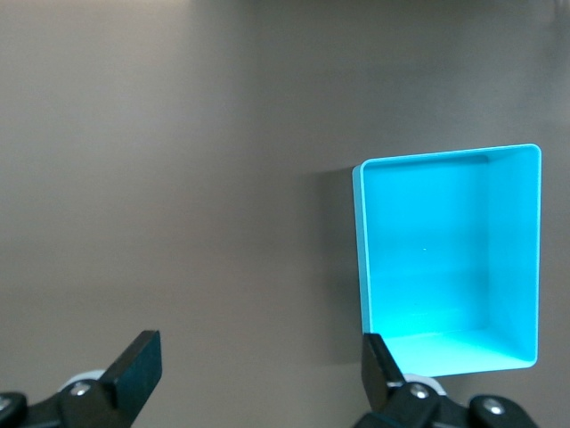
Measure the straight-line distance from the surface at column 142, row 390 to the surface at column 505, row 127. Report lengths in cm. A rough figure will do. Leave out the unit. 61
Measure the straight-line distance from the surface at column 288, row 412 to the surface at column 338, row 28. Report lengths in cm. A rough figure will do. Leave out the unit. 64
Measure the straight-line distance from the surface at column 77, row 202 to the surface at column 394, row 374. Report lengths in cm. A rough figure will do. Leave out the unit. 57
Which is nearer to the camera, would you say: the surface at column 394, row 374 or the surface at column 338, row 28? surface at column 394, row 374
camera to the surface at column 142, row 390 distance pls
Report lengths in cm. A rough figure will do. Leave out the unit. 13
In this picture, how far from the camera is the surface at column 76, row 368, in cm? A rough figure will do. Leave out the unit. 59
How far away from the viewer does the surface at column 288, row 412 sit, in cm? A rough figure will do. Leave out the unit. 60
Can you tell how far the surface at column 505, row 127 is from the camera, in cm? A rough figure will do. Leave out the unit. 54
